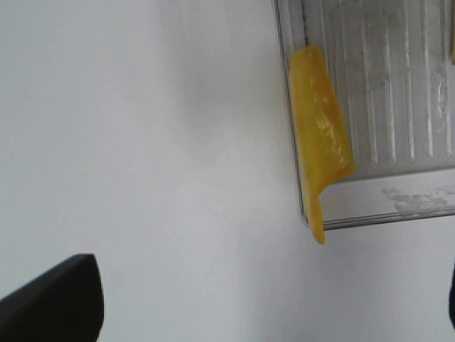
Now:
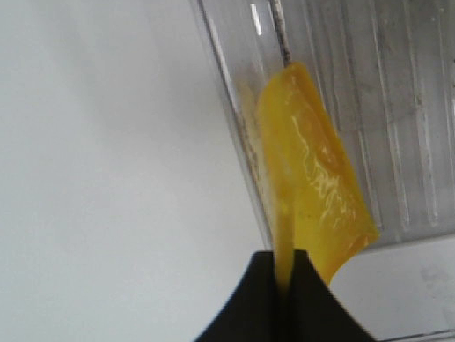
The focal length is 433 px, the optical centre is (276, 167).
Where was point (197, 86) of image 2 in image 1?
[250, 55]
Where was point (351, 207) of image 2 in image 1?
[339, 144]
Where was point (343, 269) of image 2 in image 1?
[331, 193]
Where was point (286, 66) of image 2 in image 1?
[307, 46]
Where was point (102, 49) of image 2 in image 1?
[194, 26]
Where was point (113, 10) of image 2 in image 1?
[205, 2]
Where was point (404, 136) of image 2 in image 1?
[376, 100]
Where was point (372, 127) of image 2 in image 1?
[357, 92]
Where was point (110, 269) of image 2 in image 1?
[170, 180]
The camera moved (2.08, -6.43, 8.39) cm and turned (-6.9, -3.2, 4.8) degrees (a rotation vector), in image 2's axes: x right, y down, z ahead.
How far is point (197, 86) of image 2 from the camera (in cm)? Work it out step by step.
Match in image 1: (250, 55)
Lens distortion: small
Corrected for the turn = (250, 55) rotated by (6.9, 3.2, -4.8) degrees = (262, -1)
Parallax in y = -1 - 86 = -87 px
Pixels from centre = -1 - 167 = -168 px
Depth = (focal length * move down - pixels from centre * move ahead) / parallax = (433 * (-6.43) - (-168) * 8.39) / (-87) = (-2784.19 - (-1409.52)) / (-87) = -1374.67 / (-87) = 15.8 cm
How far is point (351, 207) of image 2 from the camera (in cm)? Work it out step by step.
Match in image 1: (339, 144)
Lens distortion: small
Corrected for the turn = (339, 144) rotated by (6.9, 3.2, -4.8) degrees = (361, 84)
Parallax in y = 84 - 207 = -123 px
Pixels from centre = 84 - 167 = -83 px
Depth = (focal length * move down - pixels from centre * move ahead) / parallax = (433 * (-6.43) - (-83) * 8.39) / (-123) = (-2784.19 - (-696.37)) / (-123) = -2087.82 / (-123) = 17.0 cm
